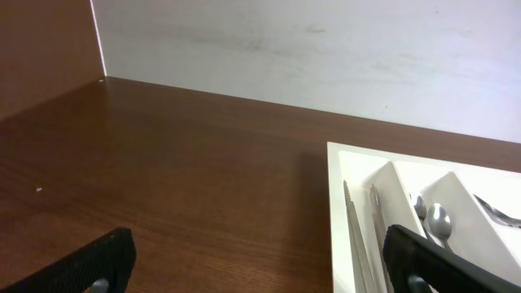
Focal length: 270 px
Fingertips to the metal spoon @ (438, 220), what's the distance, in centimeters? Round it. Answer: roughly 33 centimeters
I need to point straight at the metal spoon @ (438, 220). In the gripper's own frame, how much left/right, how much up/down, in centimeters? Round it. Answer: 22 centimeters right, 15 centimeters down
